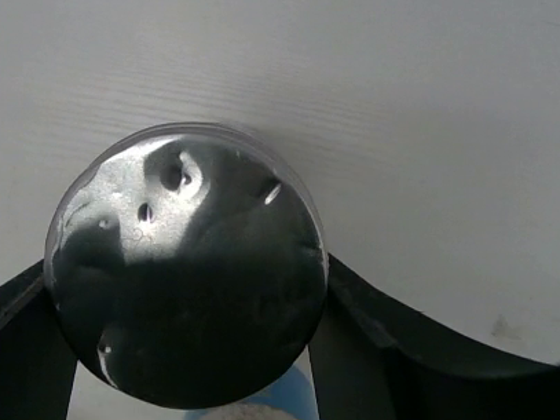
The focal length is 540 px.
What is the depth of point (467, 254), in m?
0.27
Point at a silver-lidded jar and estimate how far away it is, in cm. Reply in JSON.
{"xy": [186, 262], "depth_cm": 10.4}
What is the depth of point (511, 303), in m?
0.27
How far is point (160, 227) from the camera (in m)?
0.10
